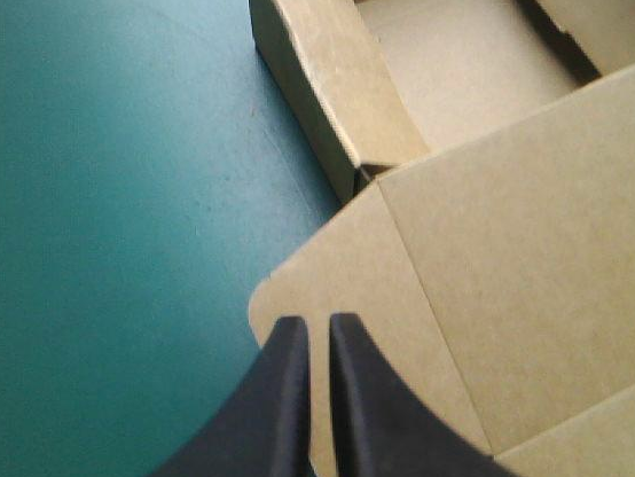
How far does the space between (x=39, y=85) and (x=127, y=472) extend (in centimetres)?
29.5

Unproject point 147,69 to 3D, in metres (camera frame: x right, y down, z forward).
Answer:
(-0.136, -0.135, 0.446)

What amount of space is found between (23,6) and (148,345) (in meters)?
0.306

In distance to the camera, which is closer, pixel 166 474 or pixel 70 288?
pixel 166 474

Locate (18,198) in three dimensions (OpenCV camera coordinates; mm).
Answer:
(-217, -29, 414)

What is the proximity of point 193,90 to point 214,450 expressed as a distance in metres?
0.405

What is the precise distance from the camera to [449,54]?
0.449 metres

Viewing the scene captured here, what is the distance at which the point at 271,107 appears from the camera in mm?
437

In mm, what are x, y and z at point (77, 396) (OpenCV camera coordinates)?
(-154, 101, 372)

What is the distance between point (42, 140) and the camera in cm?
42.8

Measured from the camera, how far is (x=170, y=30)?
457 mm

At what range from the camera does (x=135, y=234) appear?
0.406 m

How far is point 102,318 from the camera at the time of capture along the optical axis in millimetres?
388

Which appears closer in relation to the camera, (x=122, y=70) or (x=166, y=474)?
(x=166, y=474)

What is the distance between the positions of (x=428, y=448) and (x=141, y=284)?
35.1 centimetres

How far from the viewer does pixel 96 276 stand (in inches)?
15.61

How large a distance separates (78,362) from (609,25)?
433 millimetres

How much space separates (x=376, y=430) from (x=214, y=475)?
22 mm

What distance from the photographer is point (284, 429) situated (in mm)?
77

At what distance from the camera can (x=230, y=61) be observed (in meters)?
0.449
